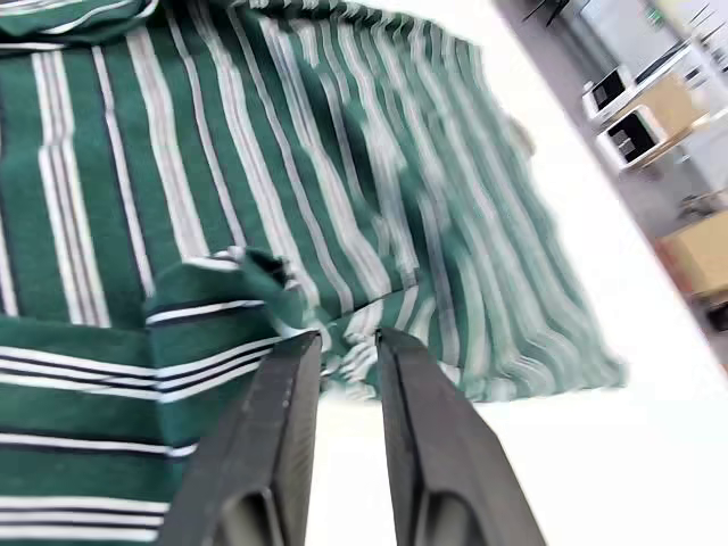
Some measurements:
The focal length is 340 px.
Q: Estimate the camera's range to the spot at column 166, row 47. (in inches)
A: I'd estimate 7.5 inches.
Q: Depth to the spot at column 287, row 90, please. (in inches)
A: About 8.6 inches.
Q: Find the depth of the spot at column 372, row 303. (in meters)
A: Approximately 0.181 meters.
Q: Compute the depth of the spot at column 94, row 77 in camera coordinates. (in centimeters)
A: I'd say 16.1 centimeters.
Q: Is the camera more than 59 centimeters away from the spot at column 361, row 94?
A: no
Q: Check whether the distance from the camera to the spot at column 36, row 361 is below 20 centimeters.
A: yes
